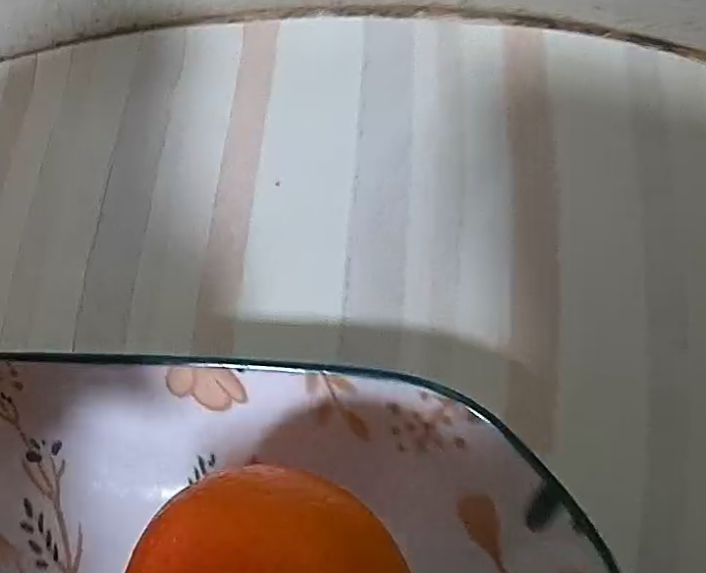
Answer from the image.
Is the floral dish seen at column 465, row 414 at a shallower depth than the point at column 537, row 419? yes
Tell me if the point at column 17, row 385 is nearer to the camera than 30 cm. yes
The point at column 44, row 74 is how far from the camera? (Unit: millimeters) 201 mm from the camera.
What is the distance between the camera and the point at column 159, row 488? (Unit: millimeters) Maybe 138 mm.
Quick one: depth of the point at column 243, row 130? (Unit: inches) Its depth is about 7.1 in.
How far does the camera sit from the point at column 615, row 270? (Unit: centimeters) That's 15.6 cm.
